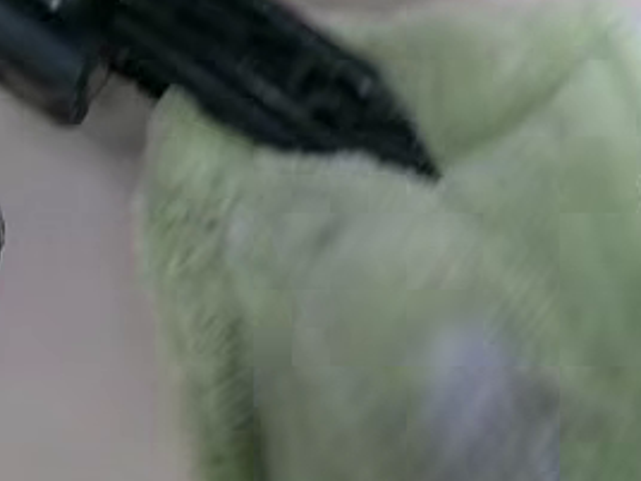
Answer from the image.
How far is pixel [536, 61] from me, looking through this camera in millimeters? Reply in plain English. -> 205 millimeters from the camera.
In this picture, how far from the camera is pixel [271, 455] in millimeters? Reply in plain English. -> I'd say 150 millimeters.
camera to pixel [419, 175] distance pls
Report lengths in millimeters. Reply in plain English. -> Roughly 184 millimeters from the viewpoint.
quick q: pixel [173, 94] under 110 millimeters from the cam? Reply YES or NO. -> NO.
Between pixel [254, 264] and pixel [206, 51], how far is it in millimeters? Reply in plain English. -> Just about 42 millimeters.
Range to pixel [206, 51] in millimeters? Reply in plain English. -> It's roughly 177 millimeters from the lens.
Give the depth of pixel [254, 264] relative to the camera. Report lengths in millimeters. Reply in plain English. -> It's 167 millimeters away.
